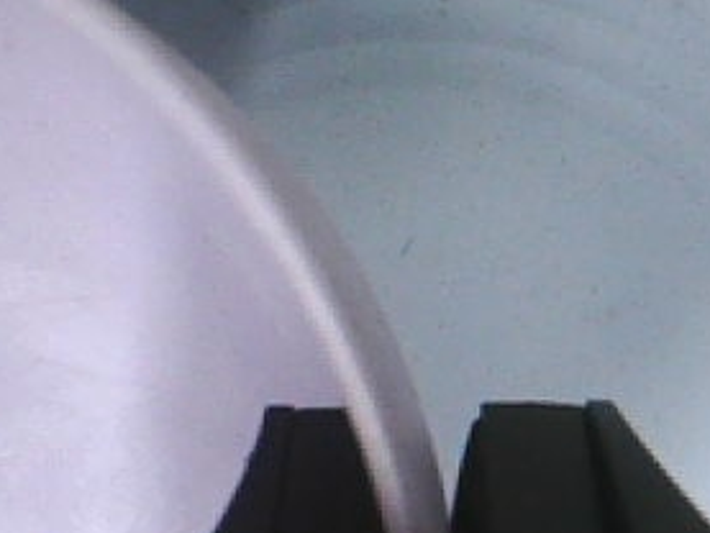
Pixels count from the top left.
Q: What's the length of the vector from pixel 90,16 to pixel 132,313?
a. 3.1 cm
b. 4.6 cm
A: b.
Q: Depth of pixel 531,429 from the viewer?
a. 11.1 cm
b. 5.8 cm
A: a.
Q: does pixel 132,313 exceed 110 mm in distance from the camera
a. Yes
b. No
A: a.
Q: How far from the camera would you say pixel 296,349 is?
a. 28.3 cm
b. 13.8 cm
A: b.
